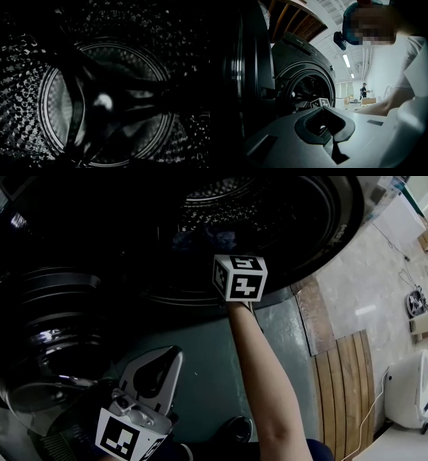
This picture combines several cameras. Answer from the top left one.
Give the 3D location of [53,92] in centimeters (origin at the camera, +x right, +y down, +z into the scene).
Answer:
(-21.1, 3.0, 44.8)

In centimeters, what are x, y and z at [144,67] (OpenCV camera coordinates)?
(14.9, -6.2, 44.4)

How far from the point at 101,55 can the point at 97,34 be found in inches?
3.41

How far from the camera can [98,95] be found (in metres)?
0.440

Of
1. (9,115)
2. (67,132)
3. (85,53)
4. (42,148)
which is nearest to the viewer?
(9,115)

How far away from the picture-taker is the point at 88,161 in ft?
1.225

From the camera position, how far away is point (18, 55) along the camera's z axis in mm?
291

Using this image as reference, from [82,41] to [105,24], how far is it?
128 millimetres

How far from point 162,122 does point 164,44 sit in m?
0.256

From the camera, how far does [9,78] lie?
273mm

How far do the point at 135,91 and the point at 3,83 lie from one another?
0.439m

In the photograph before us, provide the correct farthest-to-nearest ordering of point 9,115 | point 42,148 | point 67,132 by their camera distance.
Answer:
point 67,132 → point 42,148 → point 9,115

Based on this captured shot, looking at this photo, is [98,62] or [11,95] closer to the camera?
[11,95]

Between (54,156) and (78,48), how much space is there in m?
0.454

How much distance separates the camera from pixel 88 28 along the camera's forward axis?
41.6 cm

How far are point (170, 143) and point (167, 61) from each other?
0.263m

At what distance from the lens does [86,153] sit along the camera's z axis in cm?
38.3

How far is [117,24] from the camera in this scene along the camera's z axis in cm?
39.9

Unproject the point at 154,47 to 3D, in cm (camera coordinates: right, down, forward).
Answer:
(17.3, -12.6, 40.4)

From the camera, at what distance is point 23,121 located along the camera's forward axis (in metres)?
0.302

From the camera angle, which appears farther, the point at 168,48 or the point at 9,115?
the point at 168,48

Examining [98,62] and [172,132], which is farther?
[98,62]

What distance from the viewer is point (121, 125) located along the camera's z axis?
39.8 cm
